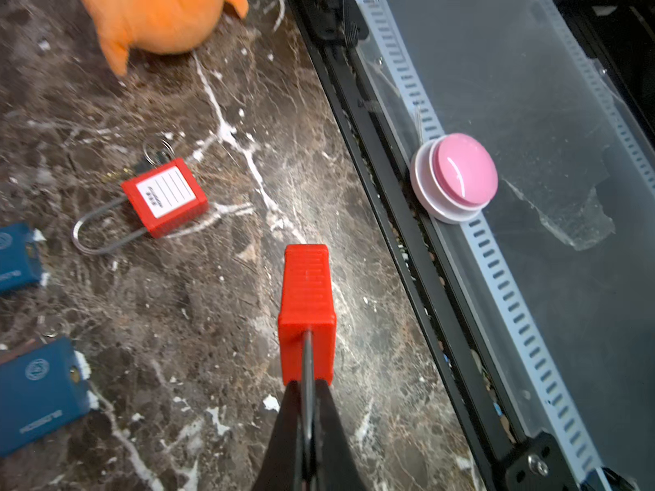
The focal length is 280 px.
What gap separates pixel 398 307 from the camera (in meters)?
0.256

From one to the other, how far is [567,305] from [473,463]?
0.196 m

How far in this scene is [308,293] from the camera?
0.343 feet

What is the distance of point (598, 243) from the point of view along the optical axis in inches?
14.57

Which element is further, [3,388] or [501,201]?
[501,201]

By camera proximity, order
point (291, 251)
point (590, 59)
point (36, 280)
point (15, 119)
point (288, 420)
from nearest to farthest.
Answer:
1. point (288, 420)
2. point (291, 251)
3. point (36, 280)
4. point (15, 119)
5. point (590, 59)

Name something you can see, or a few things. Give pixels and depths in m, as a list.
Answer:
- red padlock (308, 314): 0.096 m

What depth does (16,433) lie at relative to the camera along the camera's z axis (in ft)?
0.454

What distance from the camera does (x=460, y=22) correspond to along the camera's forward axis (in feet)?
1.289

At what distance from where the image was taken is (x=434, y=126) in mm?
325

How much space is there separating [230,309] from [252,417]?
2.86 inches

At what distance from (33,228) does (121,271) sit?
0.062 meters

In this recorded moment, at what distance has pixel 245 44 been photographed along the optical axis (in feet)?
0.872

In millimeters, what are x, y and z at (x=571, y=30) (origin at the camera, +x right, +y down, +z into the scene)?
(419, -348, 498)

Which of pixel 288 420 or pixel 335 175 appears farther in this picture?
pixel 335 175

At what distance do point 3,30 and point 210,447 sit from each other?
1.093ft

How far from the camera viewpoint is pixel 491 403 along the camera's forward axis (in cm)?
26.6

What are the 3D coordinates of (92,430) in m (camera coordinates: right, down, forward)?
(-0.144, 0.106, 0.161)
